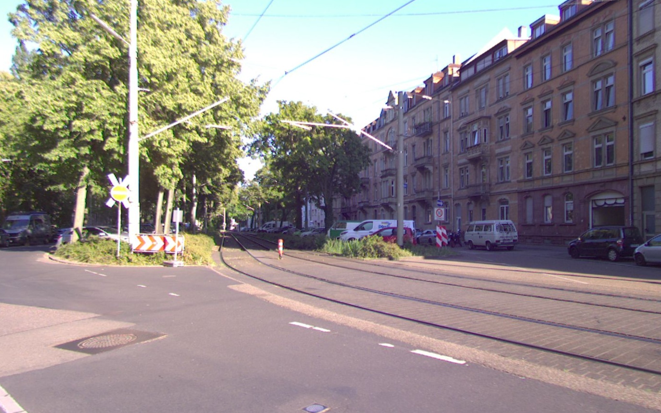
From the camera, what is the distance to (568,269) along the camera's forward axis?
1852 cm

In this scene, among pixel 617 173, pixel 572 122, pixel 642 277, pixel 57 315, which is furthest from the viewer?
pixel 572 122

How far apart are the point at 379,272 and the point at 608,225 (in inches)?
882

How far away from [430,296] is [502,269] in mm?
8387

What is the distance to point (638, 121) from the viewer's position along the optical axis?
2649cm

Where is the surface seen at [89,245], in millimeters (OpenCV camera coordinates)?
(-10961, 1765, 23074)

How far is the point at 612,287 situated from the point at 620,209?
2009 centimetres

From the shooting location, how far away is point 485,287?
12272mm

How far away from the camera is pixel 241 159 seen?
131ft

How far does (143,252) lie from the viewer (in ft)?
60.9

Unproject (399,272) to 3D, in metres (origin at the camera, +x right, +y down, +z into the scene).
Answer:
(2.45, 2.24, 16.64)

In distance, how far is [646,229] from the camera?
26206mm

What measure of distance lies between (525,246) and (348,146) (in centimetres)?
1663

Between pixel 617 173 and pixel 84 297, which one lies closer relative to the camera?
pixel 84 297

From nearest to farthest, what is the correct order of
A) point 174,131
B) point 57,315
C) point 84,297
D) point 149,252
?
point 57,315
point 84,297
point 149,252
point 174,131

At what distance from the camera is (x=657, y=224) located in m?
25.1

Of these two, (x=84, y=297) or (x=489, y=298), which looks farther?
(x=84, y=297)

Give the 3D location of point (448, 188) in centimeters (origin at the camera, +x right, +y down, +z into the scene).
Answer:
(1273, -187, 5073)

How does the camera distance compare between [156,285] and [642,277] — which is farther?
[642,277]

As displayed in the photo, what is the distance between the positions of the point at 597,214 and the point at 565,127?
6.37m

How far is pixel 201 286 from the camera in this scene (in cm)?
1257

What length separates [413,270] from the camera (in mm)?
17351

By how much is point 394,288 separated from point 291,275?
475cm
